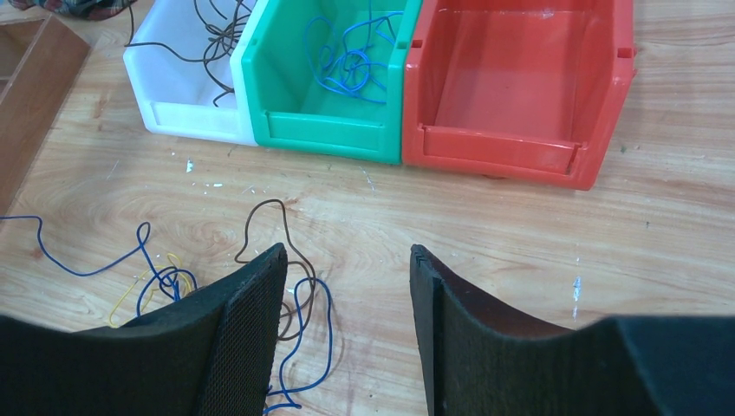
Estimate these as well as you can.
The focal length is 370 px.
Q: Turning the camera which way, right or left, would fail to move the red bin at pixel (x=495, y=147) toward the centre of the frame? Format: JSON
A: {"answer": "left"}
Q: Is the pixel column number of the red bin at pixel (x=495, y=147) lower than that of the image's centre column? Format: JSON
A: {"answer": "no"}
